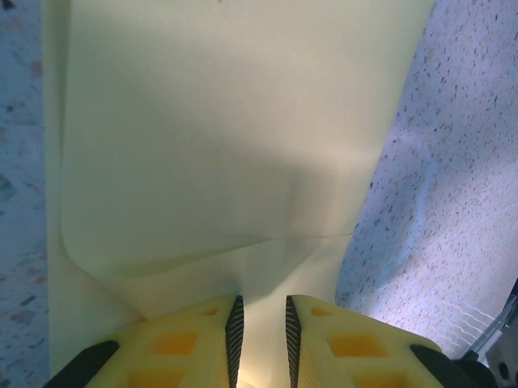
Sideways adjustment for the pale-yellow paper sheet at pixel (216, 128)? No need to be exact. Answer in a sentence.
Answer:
Taken left-right from the claw, the pale-yellow paper sheet at pixel (216, 128) is located 0.01 m left.
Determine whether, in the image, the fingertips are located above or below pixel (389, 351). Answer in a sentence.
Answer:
In the image, the fingertips are above pixel (389, 351).
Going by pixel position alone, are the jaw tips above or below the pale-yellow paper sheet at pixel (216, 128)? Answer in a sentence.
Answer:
In the picture, the jaw tips are below the pale-yellow paper sheet at pixel (216, 128).
